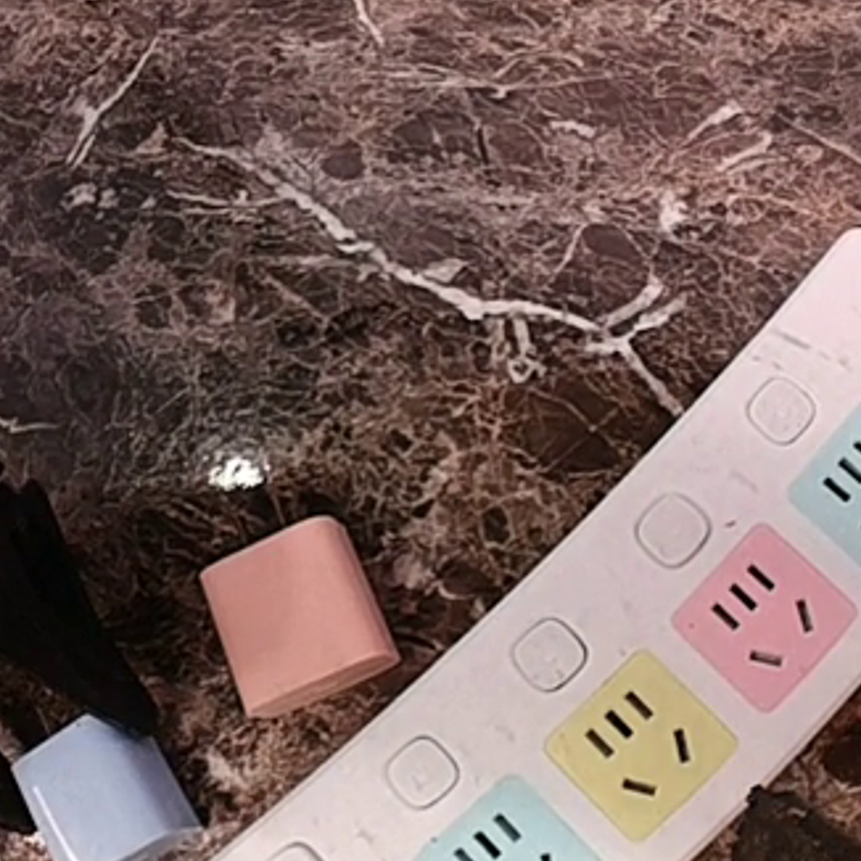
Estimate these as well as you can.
If this photo were cropped to just its left half, would most of the white power strip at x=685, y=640 survive the crop?
1. no
2. yes
Answer: 1.
Does a leftward nudge carry the white power strip toward the centre or away from the centre of the image?
1. away from the centre
2. toward the centre
Answer: 2.
